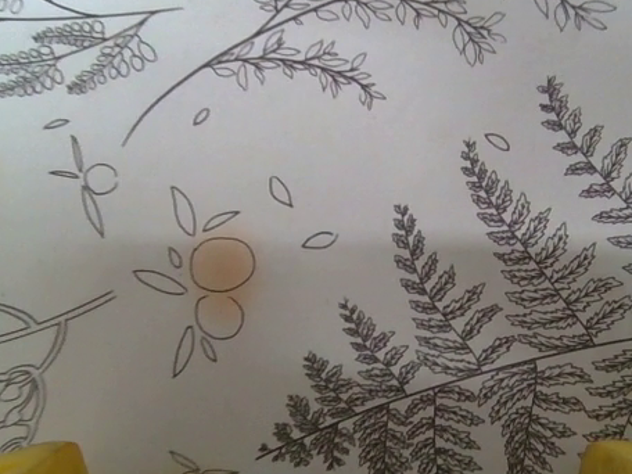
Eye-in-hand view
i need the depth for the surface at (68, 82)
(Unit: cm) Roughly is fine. 11 centimetres
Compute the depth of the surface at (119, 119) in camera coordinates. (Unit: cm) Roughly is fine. 11 centimetres
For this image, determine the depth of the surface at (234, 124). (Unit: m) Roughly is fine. 0.11 metres
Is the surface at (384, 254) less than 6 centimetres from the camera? No
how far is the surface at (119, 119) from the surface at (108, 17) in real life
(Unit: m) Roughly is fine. 0.02 metres
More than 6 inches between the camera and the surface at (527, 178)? No
